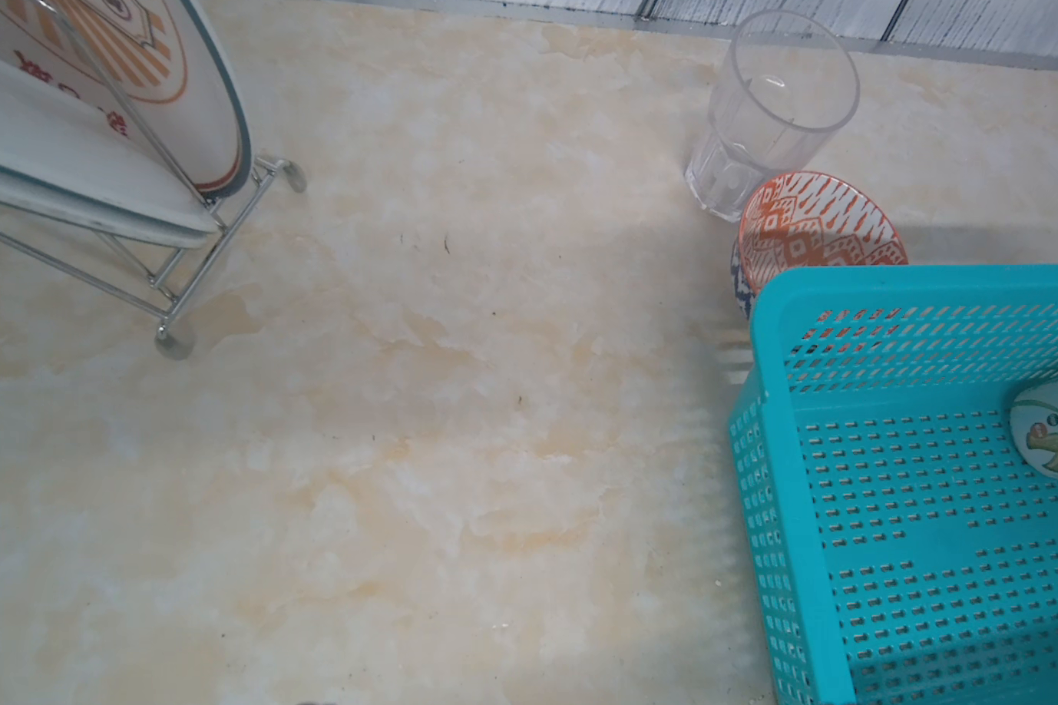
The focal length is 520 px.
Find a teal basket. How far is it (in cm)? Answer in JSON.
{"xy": [1048, 625], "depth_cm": 33.9}
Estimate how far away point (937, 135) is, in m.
0.44
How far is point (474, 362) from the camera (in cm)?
31.1
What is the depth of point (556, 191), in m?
0.35
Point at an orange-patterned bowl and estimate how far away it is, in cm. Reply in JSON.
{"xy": [813, 222], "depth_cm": 33.7}
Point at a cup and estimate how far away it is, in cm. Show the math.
Location: (782, 59)
Edge pixels: (710, 95), (824, 142)
Apparent size = √((824 − 710)² + (142 − 95)²) = 123 px
Physical size ≈ 7.1 cm
Depth = focal length × physical size / apparent size = 520 × 7.1 / 123 = 30.0 cm
